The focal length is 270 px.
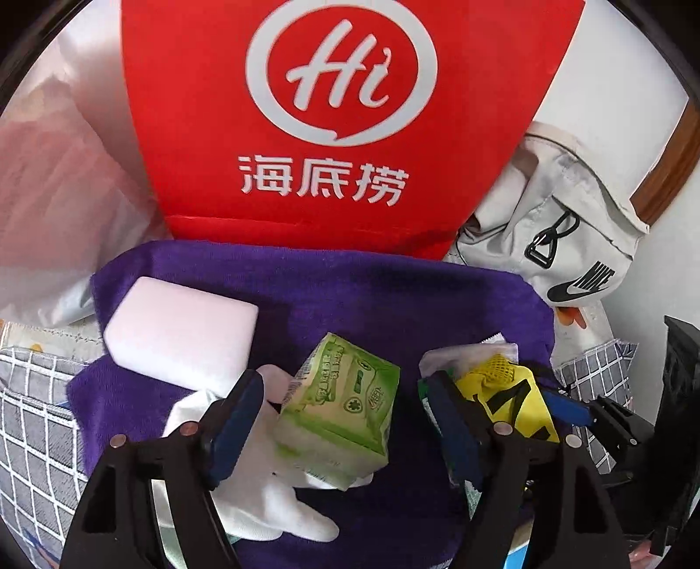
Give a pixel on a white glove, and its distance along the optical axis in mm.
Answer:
(271, 503), 91 mm

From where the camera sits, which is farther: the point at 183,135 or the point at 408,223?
the point at 408,223

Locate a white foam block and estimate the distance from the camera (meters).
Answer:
(183, 332), 0.113 meters

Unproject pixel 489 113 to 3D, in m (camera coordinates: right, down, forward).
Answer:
(0.077, -0.102, 0.101)

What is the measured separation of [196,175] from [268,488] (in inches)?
6.61

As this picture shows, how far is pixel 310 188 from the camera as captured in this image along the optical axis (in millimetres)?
145

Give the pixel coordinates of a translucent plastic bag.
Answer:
(57, 197)

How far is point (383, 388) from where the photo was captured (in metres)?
0.145

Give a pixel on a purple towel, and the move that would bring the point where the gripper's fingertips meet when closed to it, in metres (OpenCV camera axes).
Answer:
(350, 293), offset (0.004, -0.043, 0.067)

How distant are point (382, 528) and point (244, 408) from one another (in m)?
0.118

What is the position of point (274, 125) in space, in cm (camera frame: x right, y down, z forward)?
(-3.5, -8.7, 10.7)

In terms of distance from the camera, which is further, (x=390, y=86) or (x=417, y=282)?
(x=417, y=282)

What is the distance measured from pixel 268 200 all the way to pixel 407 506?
0.212 m

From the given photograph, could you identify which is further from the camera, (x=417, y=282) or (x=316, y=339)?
(x=417, y=282)

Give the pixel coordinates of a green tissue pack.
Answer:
(341, 411)

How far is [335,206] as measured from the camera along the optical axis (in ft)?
0.519

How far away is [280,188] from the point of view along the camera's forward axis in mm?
143

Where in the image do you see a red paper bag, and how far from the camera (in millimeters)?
[341, 131], 114 millimeters

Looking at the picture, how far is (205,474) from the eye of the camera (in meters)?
0.058

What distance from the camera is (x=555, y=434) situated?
0.474ft

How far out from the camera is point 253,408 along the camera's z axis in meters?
0.096

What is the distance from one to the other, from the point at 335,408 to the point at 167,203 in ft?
0.544

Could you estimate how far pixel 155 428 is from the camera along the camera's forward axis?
0.373 feet
